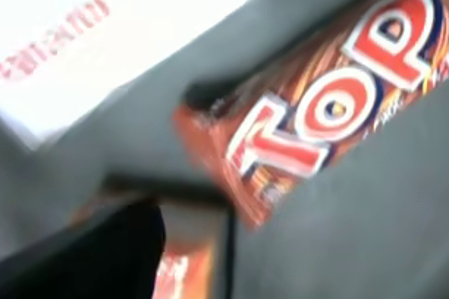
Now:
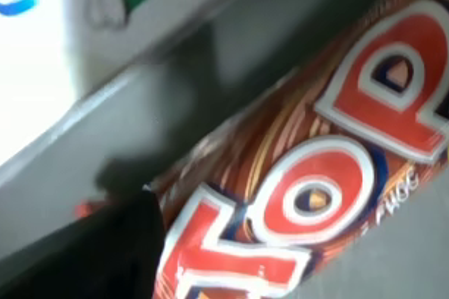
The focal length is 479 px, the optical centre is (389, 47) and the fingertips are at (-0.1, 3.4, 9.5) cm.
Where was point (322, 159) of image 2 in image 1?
[343, 82]
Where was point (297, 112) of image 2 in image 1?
[329, 49]
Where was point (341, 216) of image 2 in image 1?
[351, 122]
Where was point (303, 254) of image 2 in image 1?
[324, 147]
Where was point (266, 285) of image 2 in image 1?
[298, 167]
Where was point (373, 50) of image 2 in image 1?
[379, 13]
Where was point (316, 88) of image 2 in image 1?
[342, 35]
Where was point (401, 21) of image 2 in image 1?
out of view
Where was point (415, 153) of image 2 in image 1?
[402, 82]
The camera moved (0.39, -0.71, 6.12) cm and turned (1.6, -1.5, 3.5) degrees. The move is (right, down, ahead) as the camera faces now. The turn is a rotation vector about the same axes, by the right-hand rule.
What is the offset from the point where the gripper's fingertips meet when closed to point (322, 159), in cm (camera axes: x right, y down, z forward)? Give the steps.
Match in image 1: (343, 82)
Lens distortion: small
Corrected for the turn = (343, 82) rotated by (-1.6, 1.5, -3.5) degrees = (358, 98)
Shift in y = 98 - 159 = -61 px
Pixels from centre = 98 - 47 = 51 px
Depth = (focal length * move down - pixels from centre * move ahead) / shift = (479 * (-0.71) - 51 * 6.12) / (-61) = (-340.09 - 312.12) / (-61) = -652.21 / (-61) = 10.7 cm
Right of the camera = (x - centre x) * depth / focal length = (322 - 389) * 10.7 / 479 = -1.5 cm
Down from the camera = (y - centre y) * depth / focal length = (159 - 47) * 10.7 / 479 = 2.5 cm
From the fingertips = (right, down, depth) - fingertips = (-1.5, 2.5, 10.7) - (-0.1, 3.4, 9.5) = (-1.4, -0.9, 1.2) cm
Is that point where the fingertips would close? maybe
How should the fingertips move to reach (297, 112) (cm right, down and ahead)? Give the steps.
Match in image 1: (329, 49)
Lens distortion: small
Corrected for the turn = (329, 49) rotated by (-1.6, 1.5, -3.5) degrees = (342, 66)
Shift in y = 66 - 112 = -46 px
Pixels from centre = 66 - 47 = 19 px
Depth = (focal length * move down - pixels from centre * move ahead) / shift = (479 * (-0.71) - 19 * 6.12) / (-46) = (-340.09 - 116.28) / (-46) = -456.37 / (-46) = 9.9 cm
Right of the camera = (x - centre x) * depth / focal length = (297 - 389) * 9.9 / 479 = -1.9 cm
Down from the camera = (y - centre y) * depth / focal length = (112 - 47) * 9.9 / 479 = 1.3 cm
From the fingertips = (right, down, depth) - fingertips = (-1.9, 1.3, 9.9) - (-0.1, 3.4, 9.5) = (-1.8, -2.1, 0.4) cm
Is that point where the fingertips would close? maybe
